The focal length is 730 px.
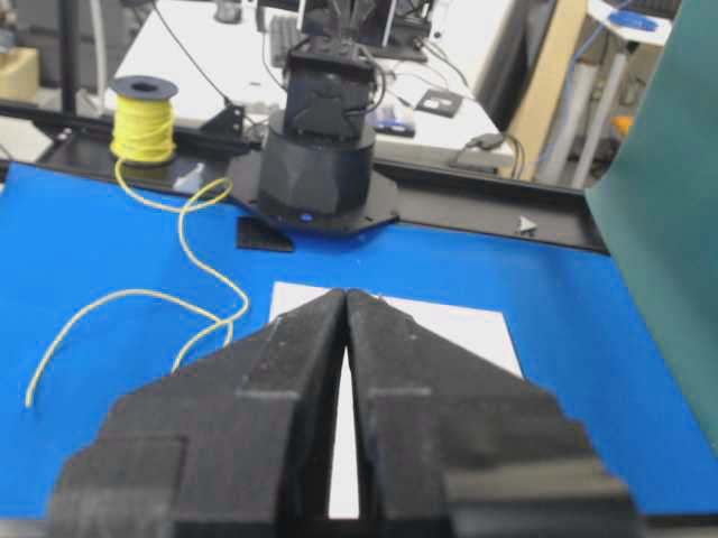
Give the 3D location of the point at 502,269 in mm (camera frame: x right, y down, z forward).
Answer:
(158, -11, 779)

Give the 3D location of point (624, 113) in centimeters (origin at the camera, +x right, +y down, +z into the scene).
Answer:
(107.8, -66.3, 291.0)

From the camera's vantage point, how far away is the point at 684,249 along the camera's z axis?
629 millimetres

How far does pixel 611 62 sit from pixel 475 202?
6.064ft

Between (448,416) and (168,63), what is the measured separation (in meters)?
1.23

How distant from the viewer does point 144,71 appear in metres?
1.15

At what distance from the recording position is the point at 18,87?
2822mm

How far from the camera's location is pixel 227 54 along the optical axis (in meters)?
1.31

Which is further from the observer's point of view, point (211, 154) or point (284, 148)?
point (211, 154)

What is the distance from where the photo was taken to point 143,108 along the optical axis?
81.4cm

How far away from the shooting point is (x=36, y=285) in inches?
24.10

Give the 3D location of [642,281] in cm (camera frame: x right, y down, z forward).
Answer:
(27.9, 0.2, 70.8)

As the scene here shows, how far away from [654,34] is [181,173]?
78.34 inches

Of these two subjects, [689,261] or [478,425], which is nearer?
[478,425]

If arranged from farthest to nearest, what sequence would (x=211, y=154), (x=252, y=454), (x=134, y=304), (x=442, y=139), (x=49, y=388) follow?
(x=442, y=139)
(x=211, y=154)
(x=134, y=304)
(x=49, y=388)
(x=252, y=454)

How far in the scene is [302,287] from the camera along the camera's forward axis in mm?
678

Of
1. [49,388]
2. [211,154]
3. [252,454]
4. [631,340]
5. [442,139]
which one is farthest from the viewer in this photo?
[442,139]

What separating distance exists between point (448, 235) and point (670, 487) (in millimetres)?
377

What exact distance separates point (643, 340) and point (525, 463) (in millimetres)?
690

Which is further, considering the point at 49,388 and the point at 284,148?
the point at 284,148

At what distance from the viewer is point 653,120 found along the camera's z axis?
2.303ft

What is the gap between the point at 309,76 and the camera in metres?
0.68

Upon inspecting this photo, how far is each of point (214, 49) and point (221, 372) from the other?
52.27 inches
